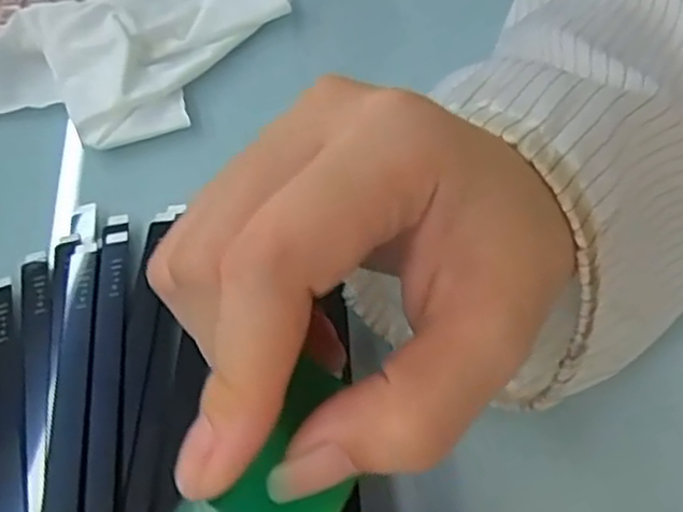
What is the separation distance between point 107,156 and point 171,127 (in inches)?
1.31

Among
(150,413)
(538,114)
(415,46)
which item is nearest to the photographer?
(538,114)

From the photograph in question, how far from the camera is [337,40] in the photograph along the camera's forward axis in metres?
0.89

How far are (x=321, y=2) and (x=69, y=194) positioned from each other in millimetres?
578

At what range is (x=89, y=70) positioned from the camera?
36.0 centimetres

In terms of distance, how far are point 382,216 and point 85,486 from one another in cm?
14.0

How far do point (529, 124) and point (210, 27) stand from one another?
9.63 inches

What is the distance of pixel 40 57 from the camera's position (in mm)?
372

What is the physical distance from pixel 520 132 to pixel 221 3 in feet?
0.84

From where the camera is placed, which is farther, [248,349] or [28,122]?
[28,122]

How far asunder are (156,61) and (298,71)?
52.3 centimetres

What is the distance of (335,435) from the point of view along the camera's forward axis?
0.15m

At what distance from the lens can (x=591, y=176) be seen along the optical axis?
0.618ft

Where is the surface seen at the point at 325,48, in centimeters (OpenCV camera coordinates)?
(-2.0, -25.8, 89.1)

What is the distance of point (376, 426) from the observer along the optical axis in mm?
149

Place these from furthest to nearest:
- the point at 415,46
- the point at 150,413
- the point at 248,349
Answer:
the point at 415,46 > the point at 150,413 > the point at 248,349

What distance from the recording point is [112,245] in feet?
0.99

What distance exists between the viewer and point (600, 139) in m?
0.19

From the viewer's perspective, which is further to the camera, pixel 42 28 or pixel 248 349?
pixel 42 28

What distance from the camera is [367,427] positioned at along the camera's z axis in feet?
0.49

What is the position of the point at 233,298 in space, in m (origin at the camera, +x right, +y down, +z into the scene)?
(-0.020, 0.008, 0.138)

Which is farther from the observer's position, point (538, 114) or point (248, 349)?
point (538, 114)

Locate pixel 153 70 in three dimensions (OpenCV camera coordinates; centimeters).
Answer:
(-9.7, -9.6, 37.2)
